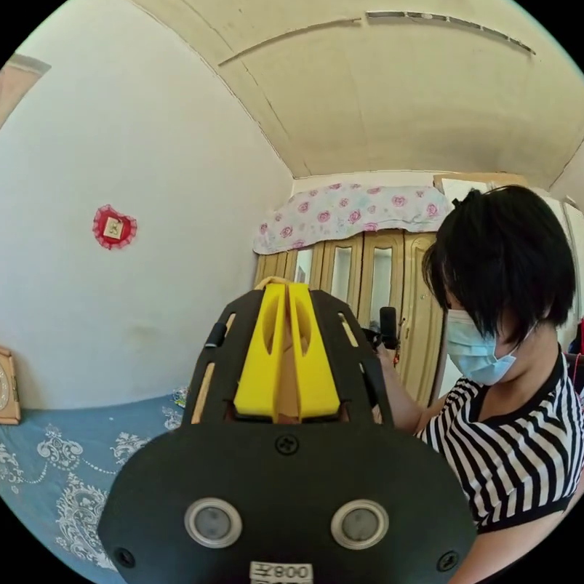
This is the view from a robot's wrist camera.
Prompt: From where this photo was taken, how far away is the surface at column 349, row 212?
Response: The camera is 200.6 cm from the surface at column 349, row 212.

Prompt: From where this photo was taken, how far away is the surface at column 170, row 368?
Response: The camera is 142.8 cm from the surface at column 170, row 368.

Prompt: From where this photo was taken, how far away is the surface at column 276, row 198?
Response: The camera is 275.9 cm from the surface at column 276, row 198.

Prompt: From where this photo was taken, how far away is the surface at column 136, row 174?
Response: The camera is 97.9 cm from the surface at column 136, row 174.

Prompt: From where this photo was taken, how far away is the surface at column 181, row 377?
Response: The camera is 153.0 cm from the surface at column 181, row 377.

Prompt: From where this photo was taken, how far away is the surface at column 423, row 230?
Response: The camera is 170.7 cm from the surface at column 423, row 230.

